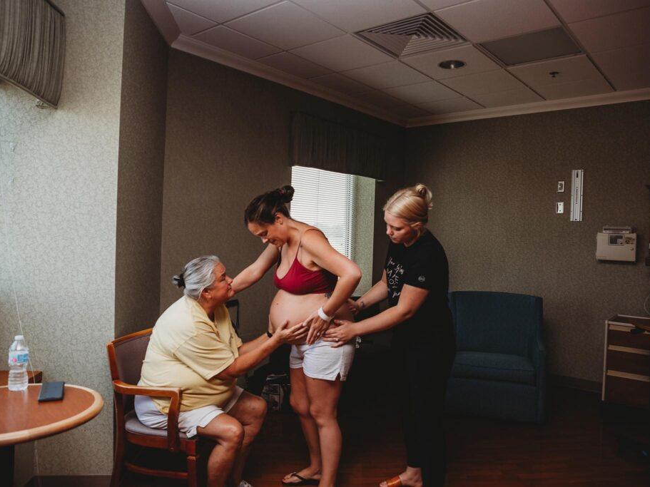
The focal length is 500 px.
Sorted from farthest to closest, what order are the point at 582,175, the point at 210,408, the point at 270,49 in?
1. the point at 582,175
2. the point at 270,49
3. the point at 210,408

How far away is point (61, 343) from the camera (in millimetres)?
2552

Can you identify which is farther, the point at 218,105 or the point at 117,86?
the point at 218,105

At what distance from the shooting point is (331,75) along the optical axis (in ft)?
14.3

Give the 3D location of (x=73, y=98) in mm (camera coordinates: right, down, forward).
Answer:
(-1259, -728, 2528)

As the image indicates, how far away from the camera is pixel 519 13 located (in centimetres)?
302

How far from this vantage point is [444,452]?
7.89ft

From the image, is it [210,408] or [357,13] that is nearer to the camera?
[210,408]

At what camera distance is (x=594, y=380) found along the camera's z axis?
4.73 m

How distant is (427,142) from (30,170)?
431cm

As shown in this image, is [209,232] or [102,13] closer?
[102,13]

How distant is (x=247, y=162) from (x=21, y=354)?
2.41 meters

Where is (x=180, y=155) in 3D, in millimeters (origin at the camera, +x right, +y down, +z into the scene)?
(-1028, -624, 3584)

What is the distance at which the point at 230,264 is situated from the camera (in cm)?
403

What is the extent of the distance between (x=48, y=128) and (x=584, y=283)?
4.55 meters

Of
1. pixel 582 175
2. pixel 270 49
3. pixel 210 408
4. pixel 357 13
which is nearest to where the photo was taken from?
pixel 210 408

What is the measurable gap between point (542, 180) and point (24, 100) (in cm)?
445

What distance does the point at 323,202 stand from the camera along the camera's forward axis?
5137 millimetres

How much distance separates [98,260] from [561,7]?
2.93 metres

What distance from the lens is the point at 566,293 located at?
4.86m

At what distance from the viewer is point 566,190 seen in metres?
4.88

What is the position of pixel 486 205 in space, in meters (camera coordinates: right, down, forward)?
(1.73, -0.40, 5.36)

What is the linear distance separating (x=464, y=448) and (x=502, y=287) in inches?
89.4
